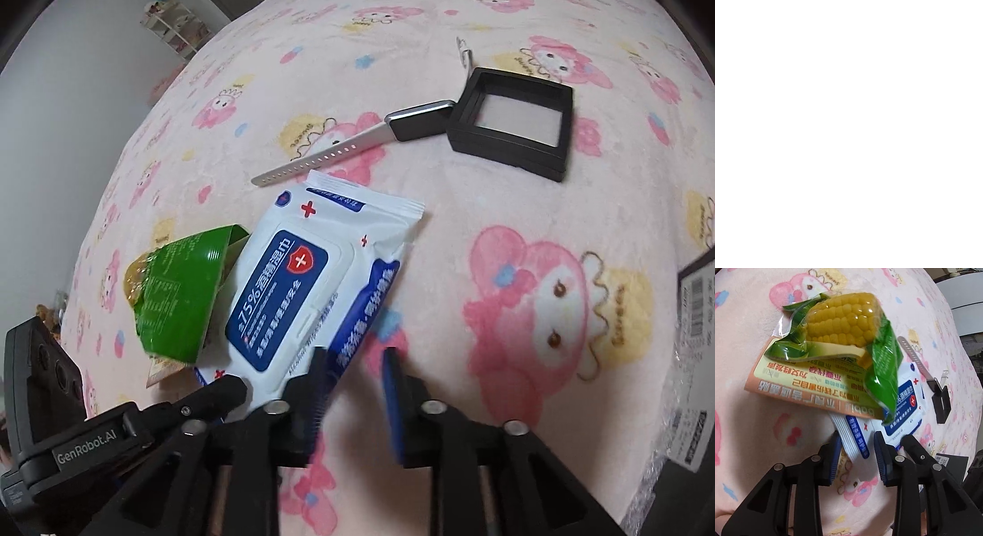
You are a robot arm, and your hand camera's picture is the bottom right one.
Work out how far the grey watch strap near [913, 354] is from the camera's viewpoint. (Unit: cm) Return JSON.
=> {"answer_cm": 19}
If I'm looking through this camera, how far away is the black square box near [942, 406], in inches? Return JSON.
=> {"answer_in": 9}
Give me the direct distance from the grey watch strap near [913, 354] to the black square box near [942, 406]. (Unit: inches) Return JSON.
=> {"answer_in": 5}
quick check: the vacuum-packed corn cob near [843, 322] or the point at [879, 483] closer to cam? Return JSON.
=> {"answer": "vacuum-packed corn cob near [843, 322]"}
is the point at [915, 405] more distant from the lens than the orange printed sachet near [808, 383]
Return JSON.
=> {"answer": true}
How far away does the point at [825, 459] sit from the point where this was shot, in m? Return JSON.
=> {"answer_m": 0.08}
